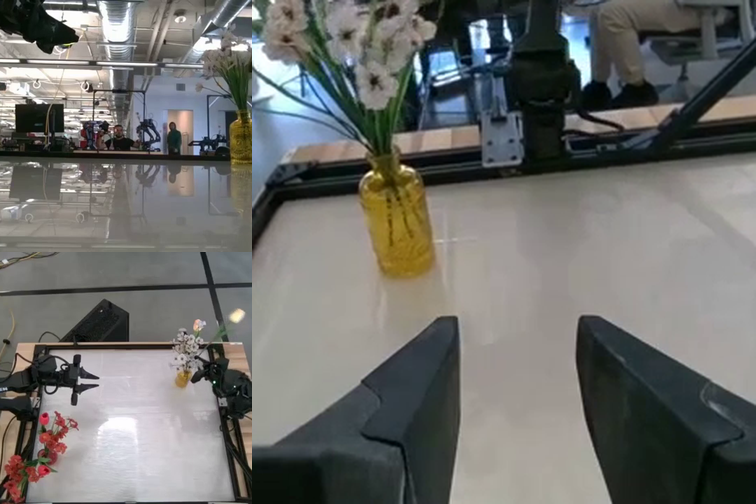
the spot at (280, 198) z distance from camera:
0.689 m
relative depth the spot at (724, 190) wrt the spot at (546, 299):
0.130 m
depth at the vase near (397, 221):
0.503 m
the spot at (455, 128) distance from lens:
0.831 m
the spot at (491, 152) distance from lens:
0.710 m
the spot at (277, 11) vs the spot at (352, 338) nearer:
The spot at (277, 11)
